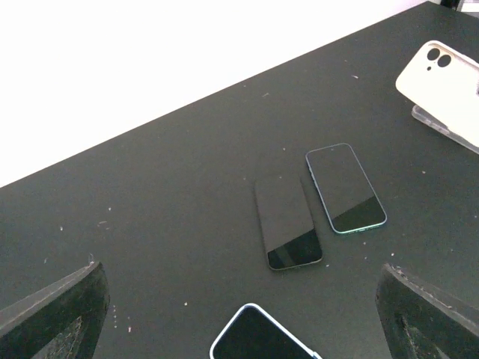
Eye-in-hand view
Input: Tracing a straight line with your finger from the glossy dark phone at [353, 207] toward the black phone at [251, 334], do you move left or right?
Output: left
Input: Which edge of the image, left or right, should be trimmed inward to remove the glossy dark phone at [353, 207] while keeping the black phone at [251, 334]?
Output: right
